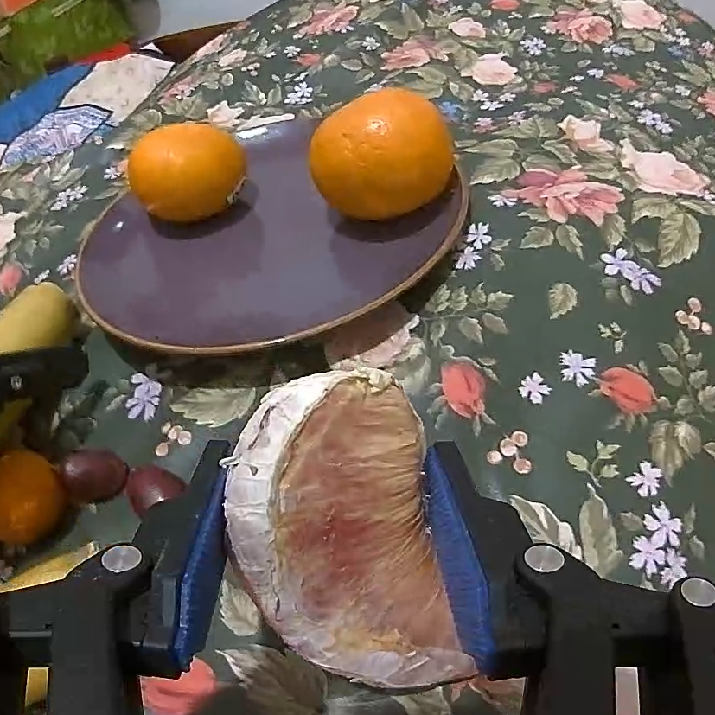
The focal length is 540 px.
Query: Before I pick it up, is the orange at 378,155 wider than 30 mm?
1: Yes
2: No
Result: 1
